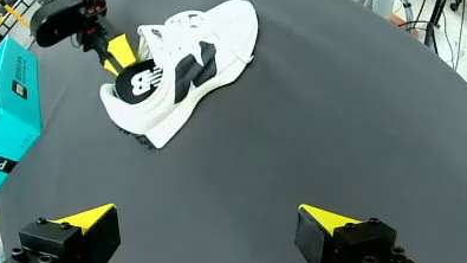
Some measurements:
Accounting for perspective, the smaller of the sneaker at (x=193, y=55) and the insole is the insole.
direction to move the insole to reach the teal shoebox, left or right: left
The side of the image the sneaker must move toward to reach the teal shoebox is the left.
